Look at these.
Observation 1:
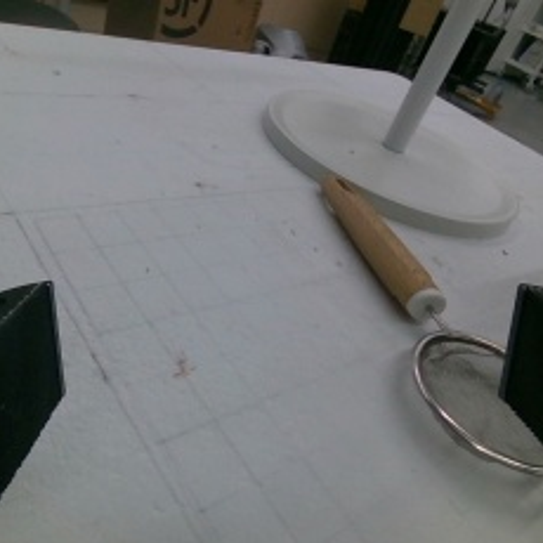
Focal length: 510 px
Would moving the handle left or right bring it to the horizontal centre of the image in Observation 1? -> left
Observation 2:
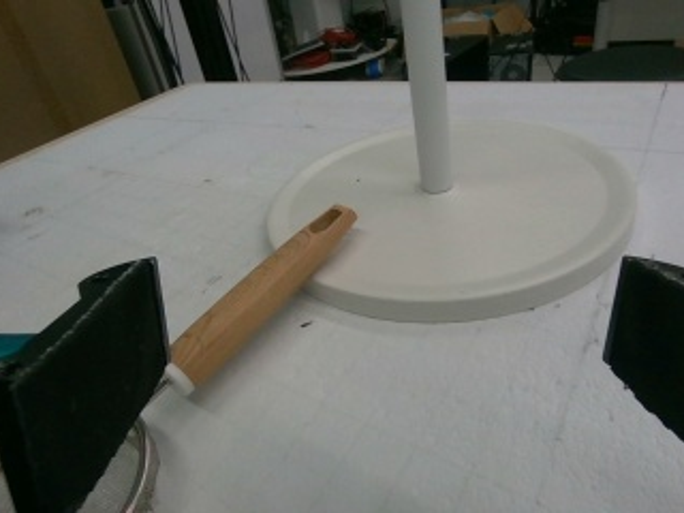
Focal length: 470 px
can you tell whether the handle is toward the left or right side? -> left
